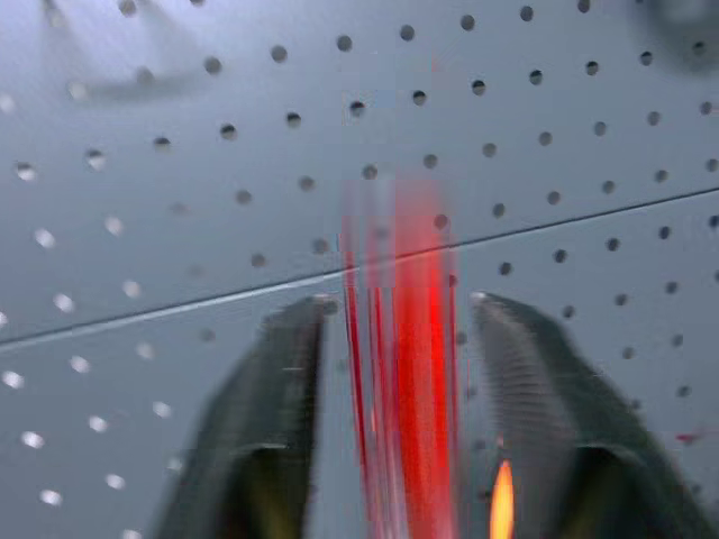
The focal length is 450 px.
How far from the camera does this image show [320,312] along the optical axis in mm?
94

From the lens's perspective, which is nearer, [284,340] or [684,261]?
[284,340]

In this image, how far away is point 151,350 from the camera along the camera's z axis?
0.181 m

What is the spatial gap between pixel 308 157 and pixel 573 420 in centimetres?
14.4

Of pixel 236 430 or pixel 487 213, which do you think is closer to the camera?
pixel 236 430

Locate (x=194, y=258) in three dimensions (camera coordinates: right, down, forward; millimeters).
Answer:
(-66, -5, 178)

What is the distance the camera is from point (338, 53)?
176mm

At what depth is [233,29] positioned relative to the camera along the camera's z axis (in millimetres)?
170

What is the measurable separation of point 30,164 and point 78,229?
0.029 meters

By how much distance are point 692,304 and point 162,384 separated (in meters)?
0.241

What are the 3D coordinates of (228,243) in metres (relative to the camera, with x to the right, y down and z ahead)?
(-0.053, -0.011, 0.179)

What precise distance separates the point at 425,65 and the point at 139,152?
0.119 metres

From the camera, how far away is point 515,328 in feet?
0.274

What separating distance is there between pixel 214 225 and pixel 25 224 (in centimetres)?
7.1

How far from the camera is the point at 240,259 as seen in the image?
0.181 meters

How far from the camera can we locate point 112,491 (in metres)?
0.187

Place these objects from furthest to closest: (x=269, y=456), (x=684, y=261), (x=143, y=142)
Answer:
(x=684, y=261) > (x=143, y=142) > (x=269, y=456)

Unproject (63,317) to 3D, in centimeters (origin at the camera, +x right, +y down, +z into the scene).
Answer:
(-11.8, 1.8, 17.5)

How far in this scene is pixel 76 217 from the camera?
0.171 meters

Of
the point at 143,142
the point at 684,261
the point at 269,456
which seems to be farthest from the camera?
the point at 684,261

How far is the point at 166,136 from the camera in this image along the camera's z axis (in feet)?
0.565

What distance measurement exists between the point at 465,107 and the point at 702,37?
0.113 metres
